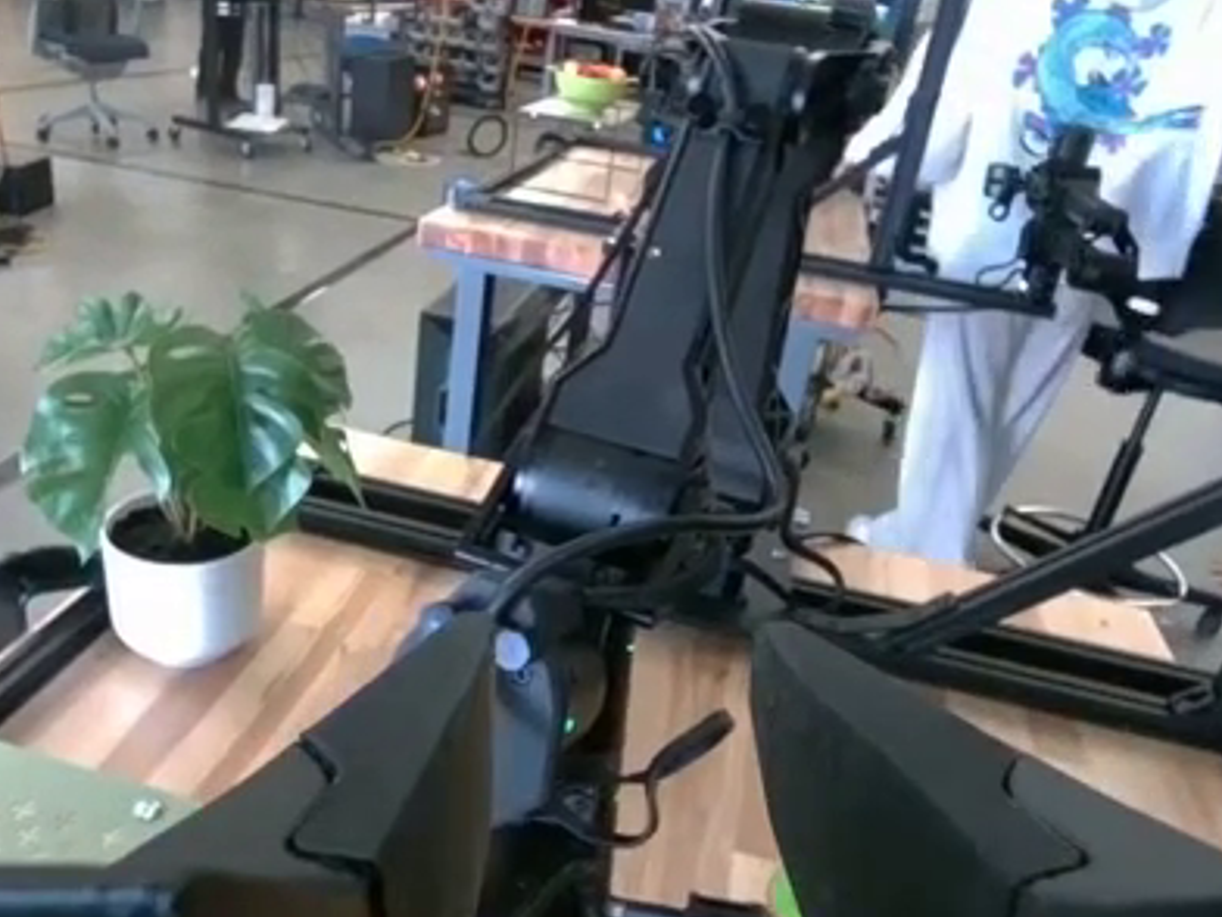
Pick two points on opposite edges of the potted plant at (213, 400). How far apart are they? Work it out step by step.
Real size: about 18.2 cm
Edges: (99, 556), (280, 310)
Size in pixels = sqrt((280 - 99)^2 + (556 - 310)^2) = 305 px
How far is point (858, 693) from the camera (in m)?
0.09
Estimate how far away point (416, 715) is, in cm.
8.0
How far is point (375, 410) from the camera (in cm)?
300.7
